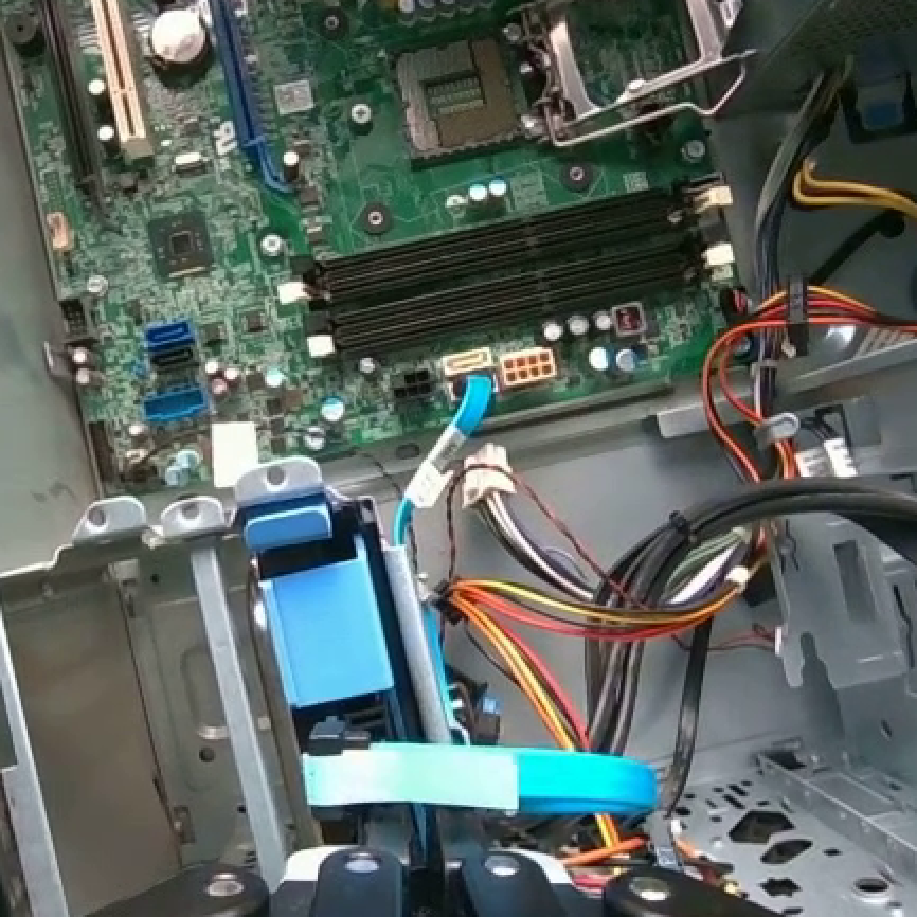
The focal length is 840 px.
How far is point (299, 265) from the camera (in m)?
0.294
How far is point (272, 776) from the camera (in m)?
0.170
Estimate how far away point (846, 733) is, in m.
0.306
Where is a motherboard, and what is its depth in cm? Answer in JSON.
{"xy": [331, 202], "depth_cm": 30.9}
